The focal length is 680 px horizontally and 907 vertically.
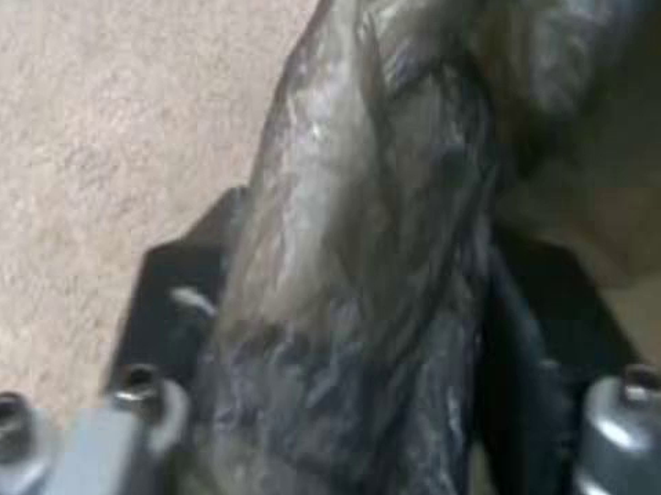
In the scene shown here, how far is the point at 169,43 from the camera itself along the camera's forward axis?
1.171ft

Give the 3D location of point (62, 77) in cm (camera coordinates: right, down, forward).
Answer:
(-14.0, -6.7, 34.6)

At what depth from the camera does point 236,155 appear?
338mm

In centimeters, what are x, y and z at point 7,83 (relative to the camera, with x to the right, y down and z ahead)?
(-16.9, -6.4, 34.2)

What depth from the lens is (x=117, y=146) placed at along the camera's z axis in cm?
33.5

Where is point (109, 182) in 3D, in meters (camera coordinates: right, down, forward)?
(-0.109, -0.024, 0.329)

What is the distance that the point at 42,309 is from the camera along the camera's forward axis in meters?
0.31

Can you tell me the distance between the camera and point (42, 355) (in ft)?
0.98

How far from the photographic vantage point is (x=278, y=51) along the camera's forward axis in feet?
1.18

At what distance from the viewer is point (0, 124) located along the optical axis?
334 millimetres

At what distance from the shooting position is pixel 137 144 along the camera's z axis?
0.34 meters

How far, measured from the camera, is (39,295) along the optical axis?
0.31 meters
